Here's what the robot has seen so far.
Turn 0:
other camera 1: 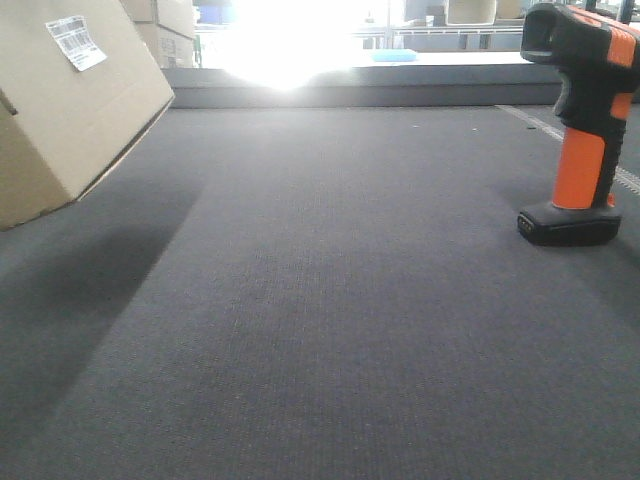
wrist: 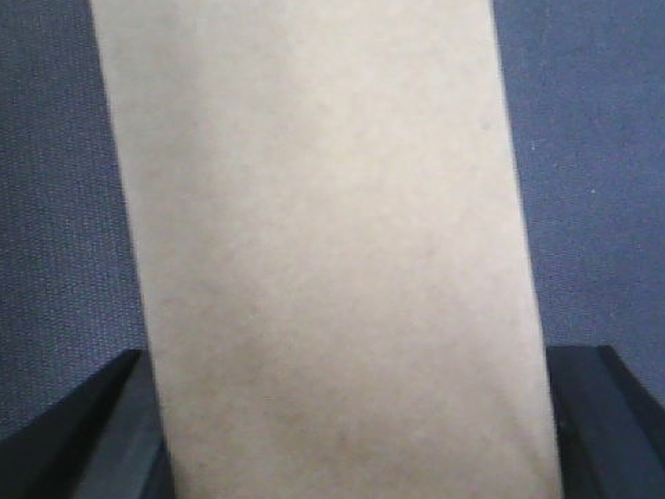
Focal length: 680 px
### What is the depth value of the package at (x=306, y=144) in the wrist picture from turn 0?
8.5 centimetres.

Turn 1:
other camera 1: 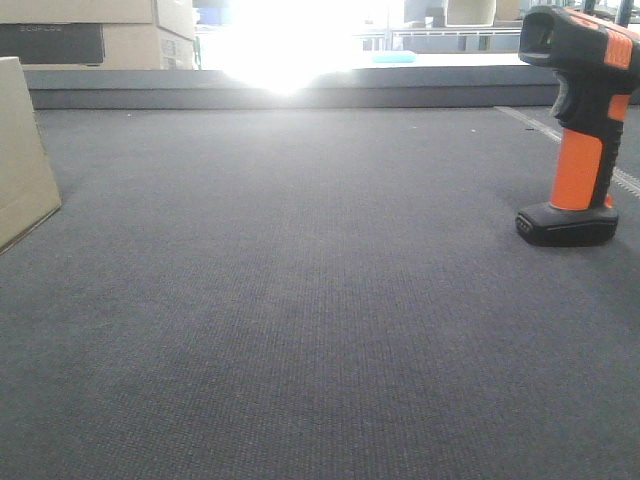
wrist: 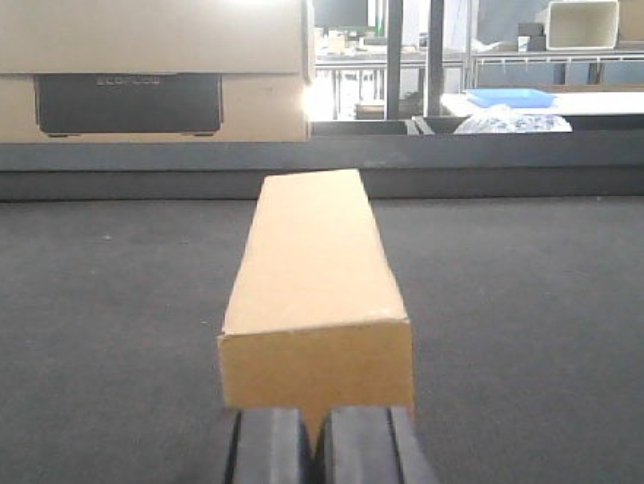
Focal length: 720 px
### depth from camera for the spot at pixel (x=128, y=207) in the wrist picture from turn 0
8.6 centimetres.

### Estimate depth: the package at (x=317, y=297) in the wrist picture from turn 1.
21.2 centimetres.

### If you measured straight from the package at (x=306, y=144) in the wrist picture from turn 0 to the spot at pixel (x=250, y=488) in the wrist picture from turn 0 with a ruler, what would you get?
4.2 centimetres.

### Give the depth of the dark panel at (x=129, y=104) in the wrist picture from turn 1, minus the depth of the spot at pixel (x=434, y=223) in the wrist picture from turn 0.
86.1 centimetres.

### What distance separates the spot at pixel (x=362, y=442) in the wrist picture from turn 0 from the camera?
8.4 centimetres.

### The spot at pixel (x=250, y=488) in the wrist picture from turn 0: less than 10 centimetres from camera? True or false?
True.

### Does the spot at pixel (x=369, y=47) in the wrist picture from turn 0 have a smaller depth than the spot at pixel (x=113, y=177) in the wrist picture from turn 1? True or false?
True.

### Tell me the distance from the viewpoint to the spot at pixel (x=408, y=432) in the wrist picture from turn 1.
10.3 centimetres.

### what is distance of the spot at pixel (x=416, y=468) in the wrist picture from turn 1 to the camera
9.5 centimetres.

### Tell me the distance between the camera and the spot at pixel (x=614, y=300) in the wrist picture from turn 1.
61.4 centimetres.

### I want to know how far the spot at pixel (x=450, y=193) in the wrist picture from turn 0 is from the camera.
8.6 centimetres.

